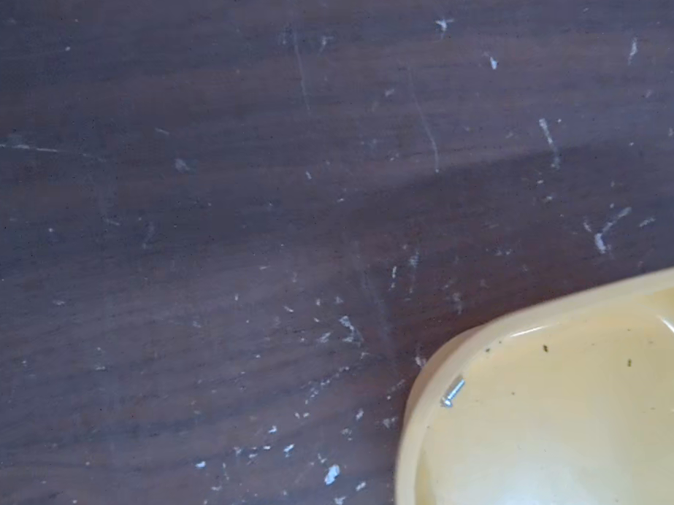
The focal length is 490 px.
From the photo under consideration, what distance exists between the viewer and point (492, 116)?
0.681 feet

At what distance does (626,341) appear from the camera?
0.201 meters

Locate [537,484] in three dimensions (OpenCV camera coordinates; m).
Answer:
(0.088, 0.095, 0.197)

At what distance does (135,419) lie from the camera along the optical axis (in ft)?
0.660

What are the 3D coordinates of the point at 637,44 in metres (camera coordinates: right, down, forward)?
(0.137, -0.089, 0.210)

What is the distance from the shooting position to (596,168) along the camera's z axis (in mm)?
207

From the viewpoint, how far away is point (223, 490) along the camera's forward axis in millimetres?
200

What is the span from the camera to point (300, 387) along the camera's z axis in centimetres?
20.2

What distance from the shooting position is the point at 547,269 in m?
0.204

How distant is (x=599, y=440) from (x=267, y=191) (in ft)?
0.575

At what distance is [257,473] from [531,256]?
142mm

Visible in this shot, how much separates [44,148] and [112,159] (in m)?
0.023

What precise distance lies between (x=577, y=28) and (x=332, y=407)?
18.8 cm

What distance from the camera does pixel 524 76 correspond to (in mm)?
209

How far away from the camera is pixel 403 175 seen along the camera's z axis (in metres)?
0.206

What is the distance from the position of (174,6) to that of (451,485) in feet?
0.689

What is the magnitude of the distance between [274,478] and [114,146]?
0.134m

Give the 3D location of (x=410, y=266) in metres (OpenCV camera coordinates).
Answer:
(0.032, 0.006, 0.204)
